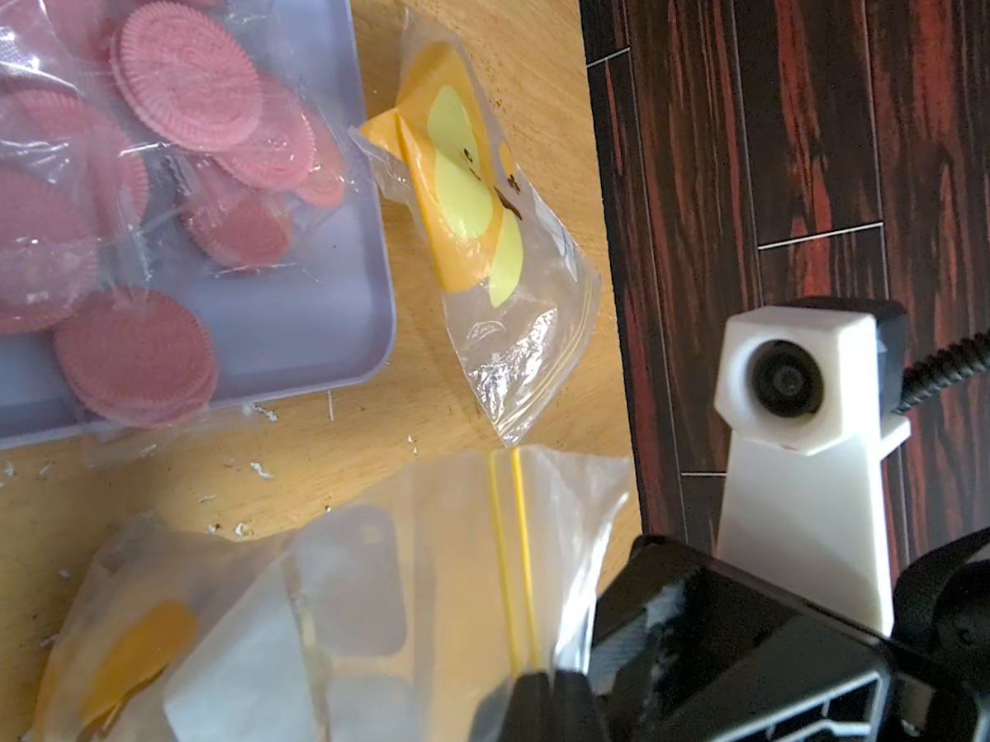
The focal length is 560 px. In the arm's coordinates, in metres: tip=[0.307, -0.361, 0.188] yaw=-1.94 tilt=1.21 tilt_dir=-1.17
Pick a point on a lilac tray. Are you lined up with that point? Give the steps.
Lilac tray: pixel (315, 351)
Where the gripper would land if lowered vertically: (87, 632)
Gap right in the image ≈ 0.080 m
Gap up in the image ≈ 0.104 m
Image right, in the arm's axes = (cos(yaw), sin(yaw)) = (cos(-1.94), sin(-1.94)) = (-0.361, -0.933)
Image up, in the arm's axes = (-sin(yaw), cos(yaw)) = (0.933, -0.361)
Move = gap right × image right + gap up × image up = 0.080 × (-0.361, -0.933) + 0.104 × (0.933, -0.361) = (0.068, -0.112) m
New position = tip + move = (0.307, -0.361) + (0.068, -0.112) = (0.375, -0.473) m
Distance to move = √(0.068² + (-0.112)²) = 0.131 m
Lined up (within 0.02 m)? 0.131 ≥ 0.02, so no
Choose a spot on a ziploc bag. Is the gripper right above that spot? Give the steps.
Ziploc bag: pixel (518, 279)
Where the gripper would land if lowered vertically: (87, 632)
Gap right in the image ≈ 0.156 m
Gap up in the image ≈ 0.154 m
Image right, in the arm's axes = (cos(yaw), sin(yaw)) = (cos(-1.94), sin(-1.94)) = (-0.361, -0.933)
Image up, in the arm's axes = (-sin(yaw), cos(yaw)) = (0.933, -0.361)
Move = gap right × image right + gap up × image up = 0.156 × (-0.361, -0.933) + 0.154 × (0.933, -0.361) = (0.087, -0.201) m
New position = tip + move = (0.307, -0.361) + (0.087, -0.201) = (0.394, -0.562) m
Distance to move = √(0.087² + (-0.201)²) = 0.219 m
Lined up (within 0.02 m)? 0.219 ≥ 0.02, so no
